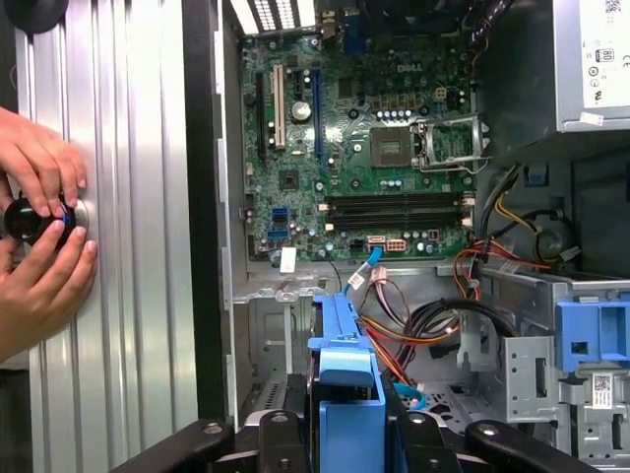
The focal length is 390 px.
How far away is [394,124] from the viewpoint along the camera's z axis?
0.416m

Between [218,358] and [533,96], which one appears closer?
[218,358]

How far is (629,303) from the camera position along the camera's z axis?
261 millimetres

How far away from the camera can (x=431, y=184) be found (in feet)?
1.362

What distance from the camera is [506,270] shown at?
1.241ft

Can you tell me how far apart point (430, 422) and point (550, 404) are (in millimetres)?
223

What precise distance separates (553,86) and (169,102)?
14.91 inches

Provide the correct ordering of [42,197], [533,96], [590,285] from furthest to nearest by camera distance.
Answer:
[42,197]
[533,96]
[590,285]

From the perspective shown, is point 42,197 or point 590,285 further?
point 42,197

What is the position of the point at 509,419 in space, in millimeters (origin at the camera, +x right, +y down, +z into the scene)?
(139, 124, 274)

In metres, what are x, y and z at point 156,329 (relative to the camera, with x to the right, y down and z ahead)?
(-0.181, 0.099, 0.449)

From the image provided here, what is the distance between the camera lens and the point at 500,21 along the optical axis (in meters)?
0.350

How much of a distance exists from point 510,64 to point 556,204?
0.553ft

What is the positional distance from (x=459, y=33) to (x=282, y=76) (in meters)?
0.192

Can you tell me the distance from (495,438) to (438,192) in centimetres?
33.7

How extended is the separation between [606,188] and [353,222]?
0.243 m

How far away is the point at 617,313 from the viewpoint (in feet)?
0.863

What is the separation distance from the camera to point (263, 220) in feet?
1.388

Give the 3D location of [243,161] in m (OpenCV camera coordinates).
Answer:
(-0.075, -0.089, 0.422)

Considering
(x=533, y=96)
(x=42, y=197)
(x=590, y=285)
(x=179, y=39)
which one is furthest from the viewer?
(x=179, y=39)

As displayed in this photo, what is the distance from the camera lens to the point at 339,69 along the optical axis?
0.417 metres

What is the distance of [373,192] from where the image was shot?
418mm

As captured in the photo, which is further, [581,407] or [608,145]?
[608,145]
